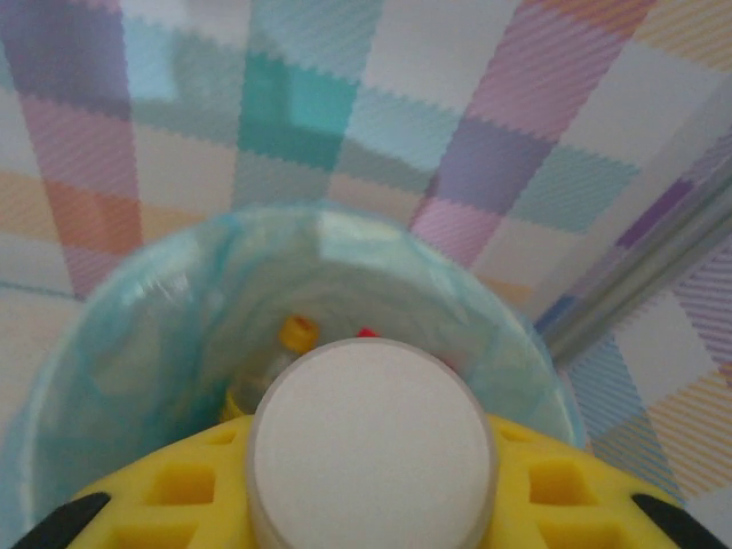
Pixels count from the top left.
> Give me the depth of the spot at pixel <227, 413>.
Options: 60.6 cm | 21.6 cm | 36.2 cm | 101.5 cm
36.2 cm
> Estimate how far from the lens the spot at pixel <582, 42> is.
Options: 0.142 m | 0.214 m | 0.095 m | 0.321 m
0.321 m
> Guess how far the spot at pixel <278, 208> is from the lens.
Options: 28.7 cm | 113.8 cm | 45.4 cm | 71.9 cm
28.7 cm
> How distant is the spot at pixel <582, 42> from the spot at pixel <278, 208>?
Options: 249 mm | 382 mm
249 mm
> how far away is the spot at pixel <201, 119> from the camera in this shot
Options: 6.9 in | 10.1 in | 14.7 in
14.7 in
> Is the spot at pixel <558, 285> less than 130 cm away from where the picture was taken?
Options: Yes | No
Yes
